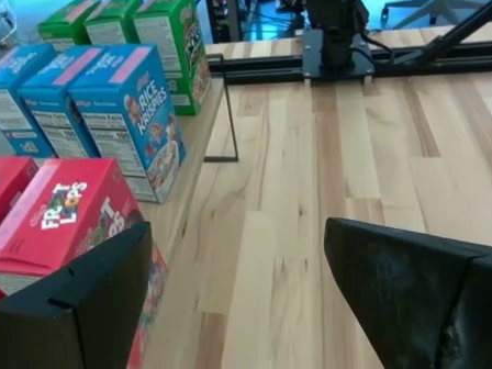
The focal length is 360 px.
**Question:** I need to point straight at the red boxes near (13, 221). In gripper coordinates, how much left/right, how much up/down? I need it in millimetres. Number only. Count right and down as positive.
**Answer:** (-101, 23)

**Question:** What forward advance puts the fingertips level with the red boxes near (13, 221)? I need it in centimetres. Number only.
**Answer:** 5.4

